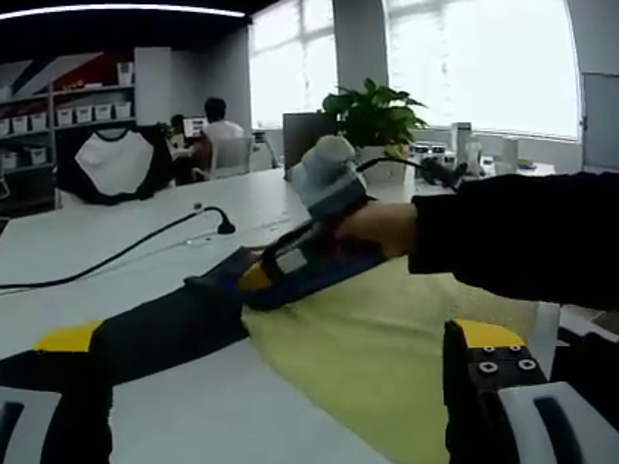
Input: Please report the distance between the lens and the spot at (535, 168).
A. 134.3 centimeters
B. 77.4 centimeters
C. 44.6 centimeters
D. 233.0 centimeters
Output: A
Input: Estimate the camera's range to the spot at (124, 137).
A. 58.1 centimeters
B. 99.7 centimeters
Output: B
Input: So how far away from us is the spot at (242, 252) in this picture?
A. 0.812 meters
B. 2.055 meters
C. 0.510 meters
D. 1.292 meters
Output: C
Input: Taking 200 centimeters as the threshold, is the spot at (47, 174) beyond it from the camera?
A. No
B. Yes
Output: B
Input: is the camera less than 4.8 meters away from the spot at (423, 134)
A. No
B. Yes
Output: B
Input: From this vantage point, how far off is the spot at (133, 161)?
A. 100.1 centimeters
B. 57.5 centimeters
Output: A
